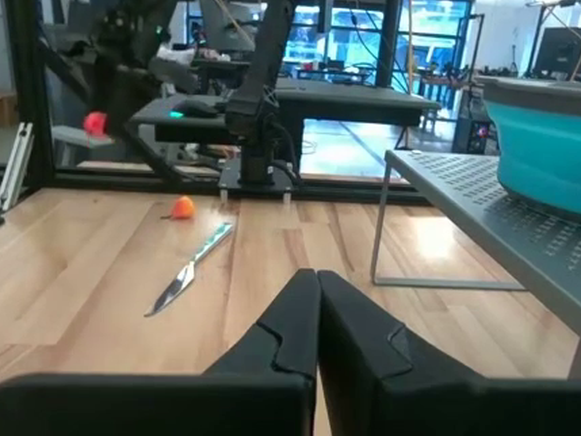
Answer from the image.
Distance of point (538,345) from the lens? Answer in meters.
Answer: roughly 0.420 m
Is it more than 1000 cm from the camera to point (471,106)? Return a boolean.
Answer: false
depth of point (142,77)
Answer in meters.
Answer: roughly 0.498 m
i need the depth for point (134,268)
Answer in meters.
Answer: roughly 0.501 m
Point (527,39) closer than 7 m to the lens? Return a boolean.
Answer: true
